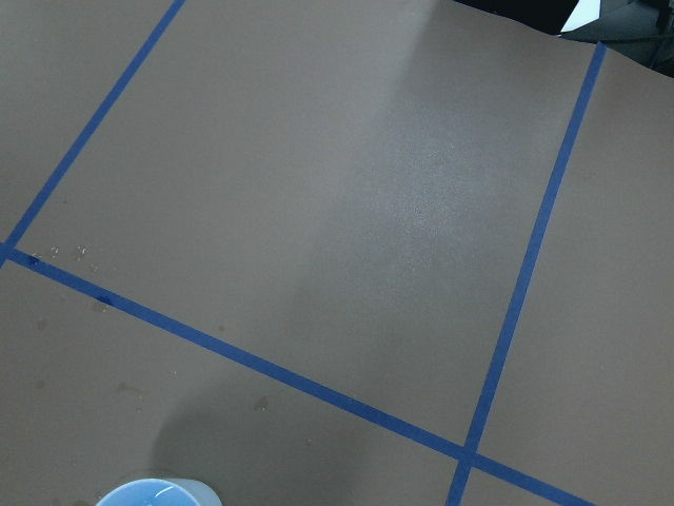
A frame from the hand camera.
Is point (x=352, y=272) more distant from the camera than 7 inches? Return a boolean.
True
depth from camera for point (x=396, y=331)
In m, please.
0.383 metres
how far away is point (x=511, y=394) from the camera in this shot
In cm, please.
37.0 centimetres
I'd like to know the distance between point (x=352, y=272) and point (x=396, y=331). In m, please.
0.059 metres
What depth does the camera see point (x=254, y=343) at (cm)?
37.7 centimetres
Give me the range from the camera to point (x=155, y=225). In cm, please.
40.4 centimetres
